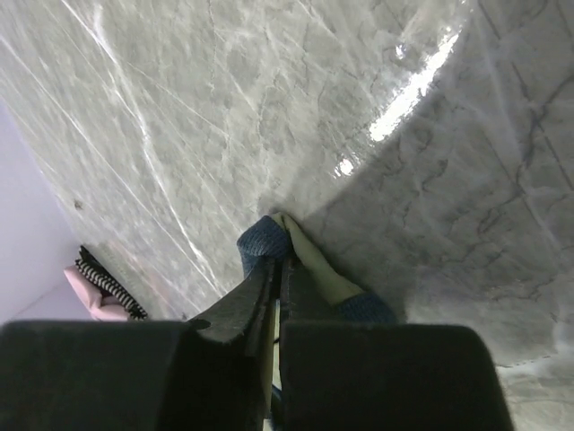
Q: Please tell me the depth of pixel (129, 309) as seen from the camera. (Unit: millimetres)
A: 732 mm
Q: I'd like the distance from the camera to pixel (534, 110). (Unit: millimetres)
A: 61 mm
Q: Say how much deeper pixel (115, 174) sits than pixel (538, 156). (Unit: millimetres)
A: 189 mm
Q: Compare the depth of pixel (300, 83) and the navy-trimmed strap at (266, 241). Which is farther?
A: The navy-trimmed strap at (266, 241)
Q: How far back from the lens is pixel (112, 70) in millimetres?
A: 155 mm
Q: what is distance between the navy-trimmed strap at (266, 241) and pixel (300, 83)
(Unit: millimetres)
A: 63 mm
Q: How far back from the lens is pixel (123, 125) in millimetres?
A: 185 mm
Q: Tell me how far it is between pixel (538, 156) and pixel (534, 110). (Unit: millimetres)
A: 9 mm
